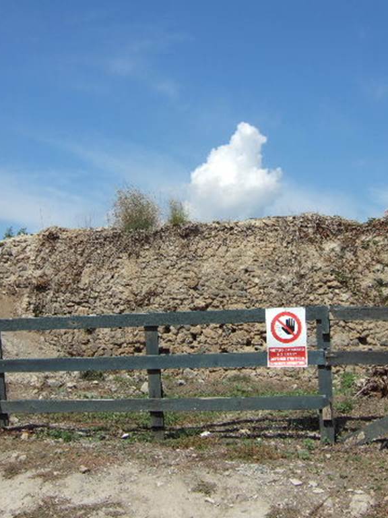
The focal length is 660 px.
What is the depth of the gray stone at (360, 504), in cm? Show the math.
Edges: (349, 504), (374, 504)
Actual size ~ 21.3 cm
Size in the image = 374 - 349 = 25 px
Depth = focal length * actual size / size in the image = 660 * 21.3 / 25 = 562.3 cm
